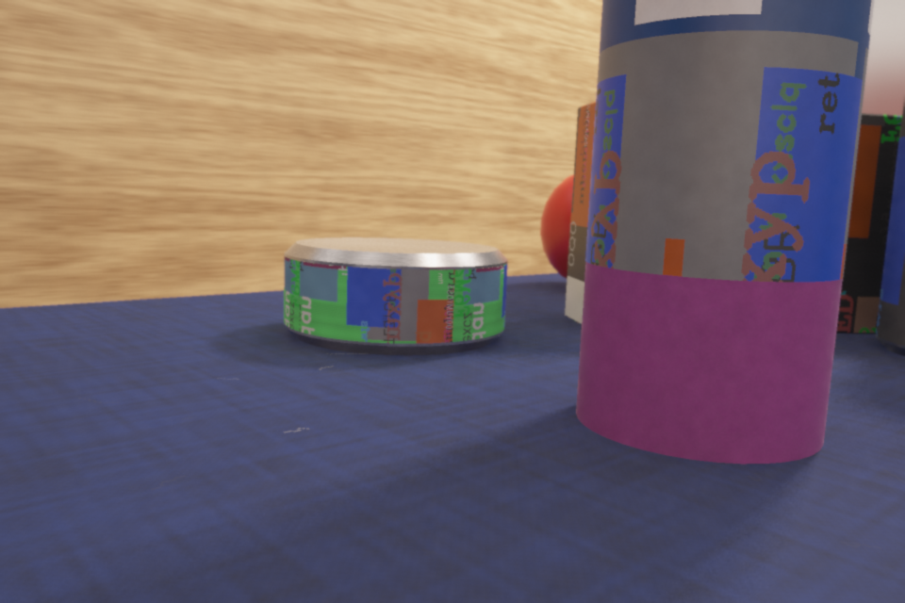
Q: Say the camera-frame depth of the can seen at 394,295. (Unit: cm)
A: 25.3
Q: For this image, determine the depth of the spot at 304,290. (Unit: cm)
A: 26.6
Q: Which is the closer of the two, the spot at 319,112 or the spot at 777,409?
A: spot at 777,409
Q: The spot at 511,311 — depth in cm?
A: 36.9
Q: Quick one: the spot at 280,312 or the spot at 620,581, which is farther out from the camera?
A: spot at 280,312
